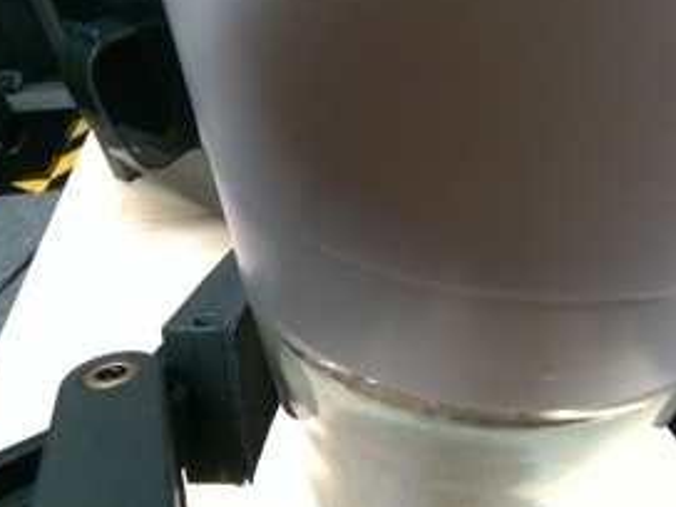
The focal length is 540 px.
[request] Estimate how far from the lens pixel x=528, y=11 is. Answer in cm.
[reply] 3.2 cm
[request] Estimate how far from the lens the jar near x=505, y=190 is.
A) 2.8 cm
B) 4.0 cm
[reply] B
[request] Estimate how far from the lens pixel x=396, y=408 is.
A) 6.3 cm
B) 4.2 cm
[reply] A
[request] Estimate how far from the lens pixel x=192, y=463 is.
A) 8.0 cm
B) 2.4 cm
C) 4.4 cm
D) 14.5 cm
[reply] A
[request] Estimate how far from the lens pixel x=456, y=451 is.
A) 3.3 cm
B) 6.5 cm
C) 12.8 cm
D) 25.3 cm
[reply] B
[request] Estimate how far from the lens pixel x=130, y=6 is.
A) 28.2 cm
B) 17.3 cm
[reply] B
